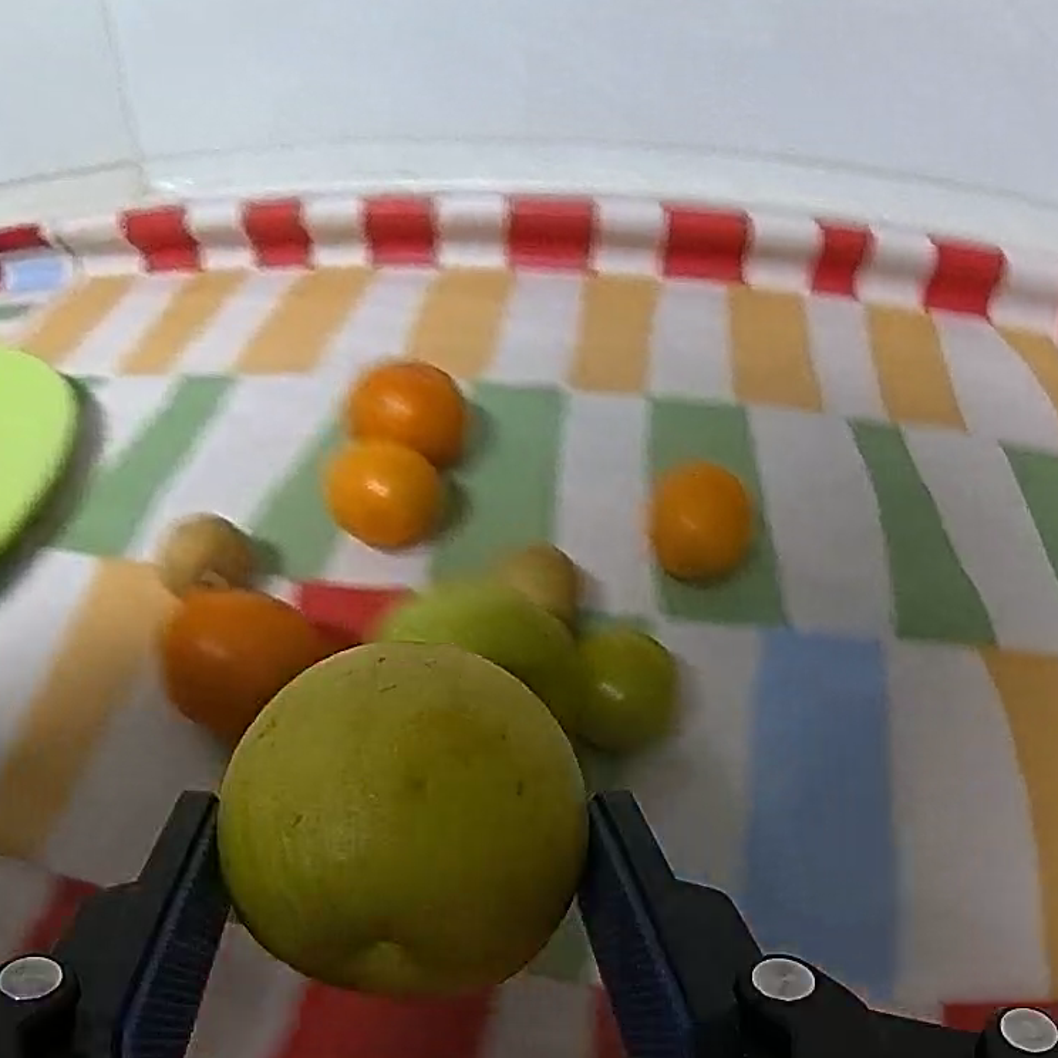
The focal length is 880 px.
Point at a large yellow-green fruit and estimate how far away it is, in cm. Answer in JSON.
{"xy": [403, 812], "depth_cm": 9.5}
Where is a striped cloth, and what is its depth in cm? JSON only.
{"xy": [1050, 703], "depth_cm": 20.1}
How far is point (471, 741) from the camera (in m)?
0.100
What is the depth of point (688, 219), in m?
0.370
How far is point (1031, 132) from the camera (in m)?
0.305
